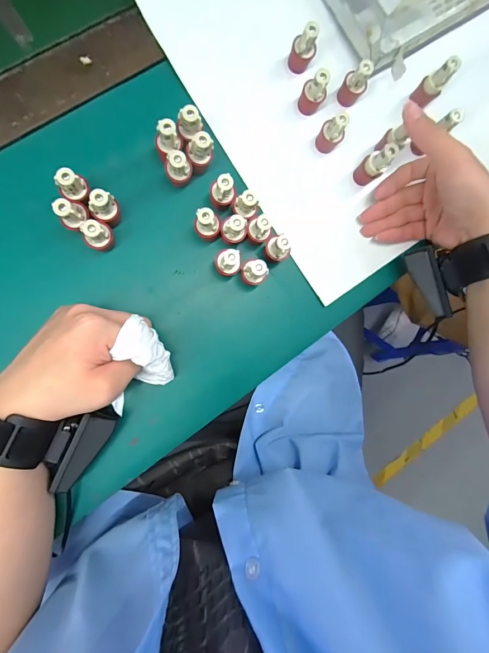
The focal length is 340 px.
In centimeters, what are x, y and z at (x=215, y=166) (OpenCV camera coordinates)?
(-2.8, -15.4, 32.7)

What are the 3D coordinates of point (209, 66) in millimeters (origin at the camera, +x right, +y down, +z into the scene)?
(-34, -253, 329)

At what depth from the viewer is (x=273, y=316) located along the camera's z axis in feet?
1.098

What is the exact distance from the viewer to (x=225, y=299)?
0.332 metres

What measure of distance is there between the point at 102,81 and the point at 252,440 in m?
0.401

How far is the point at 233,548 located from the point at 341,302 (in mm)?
234

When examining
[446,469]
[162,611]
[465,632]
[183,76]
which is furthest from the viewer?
[446,469]

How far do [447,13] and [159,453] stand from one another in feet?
1.700

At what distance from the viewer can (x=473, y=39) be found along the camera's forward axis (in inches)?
16.43

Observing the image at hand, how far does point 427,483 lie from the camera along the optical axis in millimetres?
1178

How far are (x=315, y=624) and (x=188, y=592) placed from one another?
10.2 cm

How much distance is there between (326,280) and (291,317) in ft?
0.172

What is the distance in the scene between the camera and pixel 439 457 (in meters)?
1.157

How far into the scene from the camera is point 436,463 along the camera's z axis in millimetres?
1165

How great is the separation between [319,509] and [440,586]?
8.8 cm

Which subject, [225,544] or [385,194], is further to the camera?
[385,194]

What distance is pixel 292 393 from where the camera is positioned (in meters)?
0.419

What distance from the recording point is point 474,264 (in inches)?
11.29

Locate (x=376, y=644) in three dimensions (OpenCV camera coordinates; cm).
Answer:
(6.3, 15.0, 16.0)

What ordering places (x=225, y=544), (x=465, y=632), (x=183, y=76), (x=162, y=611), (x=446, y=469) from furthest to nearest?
(x=446, y=469) → (x=183, y=76) → (x=225, y=544) → (x=162, y=611) → (x=465, y=632)

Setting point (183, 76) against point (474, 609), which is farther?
point (183, 76)

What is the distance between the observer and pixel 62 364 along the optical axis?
0.236 m

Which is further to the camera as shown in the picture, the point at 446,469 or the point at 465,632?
the point at 446,469
